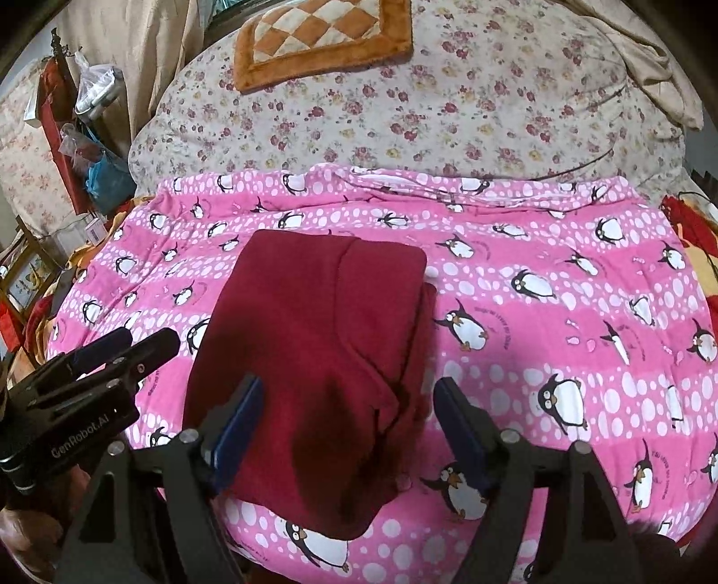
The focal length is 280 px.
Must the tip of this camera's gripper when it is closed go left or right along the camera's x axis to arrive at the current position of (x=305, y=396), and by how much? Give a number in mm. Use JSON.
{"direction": "left", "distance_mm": 26}

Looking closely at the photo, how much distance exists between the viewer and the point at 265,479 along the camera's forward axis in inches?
5.06

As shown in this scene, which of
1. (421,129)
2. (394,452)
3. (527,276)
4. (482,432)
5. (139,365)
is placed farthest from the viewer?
(421,129)

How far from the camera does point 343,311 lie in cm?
20.0

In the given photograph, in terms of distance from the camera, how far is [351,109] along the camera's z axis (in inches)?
16.91

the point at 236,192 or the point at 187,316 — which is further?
the point at 236,192

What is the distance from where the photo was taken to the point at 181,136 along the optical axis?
569mm

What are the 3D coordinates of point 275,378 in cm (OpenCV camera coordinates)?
(-4.8, 4.7, 17.5)

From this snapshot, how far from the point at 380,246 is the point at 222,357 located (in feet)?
0.536

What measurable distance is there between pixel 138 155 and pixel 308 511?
104.3cm

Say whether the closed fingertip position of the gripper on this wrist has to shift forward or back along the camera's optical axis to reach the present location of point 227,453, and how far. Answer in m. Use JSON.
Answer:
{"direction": "back", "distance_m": 0.057}

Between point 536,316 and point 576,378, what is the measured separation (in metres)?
0.075

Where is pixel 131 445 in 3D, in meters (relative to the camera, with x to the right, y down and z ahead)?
(-0.257, 0.165, 0.222)

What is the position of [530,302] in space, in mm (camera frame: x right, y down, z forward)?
(187, -5, 235)

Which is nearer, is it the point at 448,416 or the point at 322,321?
the point at 448,416

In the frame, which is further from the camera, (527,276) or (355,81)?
(355,81)

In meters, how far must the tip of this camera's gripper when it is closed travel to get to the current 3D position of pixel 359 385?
0.031

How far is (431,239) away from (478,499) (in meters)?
0.313

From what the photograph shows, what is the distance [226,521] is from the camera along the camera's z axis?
0.166m

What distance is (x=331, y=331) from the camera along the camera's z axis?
191 millimetres

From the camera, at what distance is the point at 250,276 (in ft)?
0.813

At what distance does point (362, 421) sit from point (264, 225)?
449 millimetres

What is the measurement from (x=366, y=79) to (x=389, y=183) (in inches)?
9.33

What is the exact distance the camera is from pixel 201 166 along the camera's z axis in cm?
56.3

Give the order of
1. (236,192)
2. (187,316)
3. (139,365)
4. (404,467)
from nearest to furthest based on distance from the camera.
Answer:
(139,365)
(404,467)
(187,316)
(236,192)

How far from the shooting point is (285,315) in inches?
8.23

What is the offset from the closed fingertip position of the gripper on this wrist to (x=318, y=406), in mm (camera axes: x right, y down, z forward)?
(-17, 21, 24)
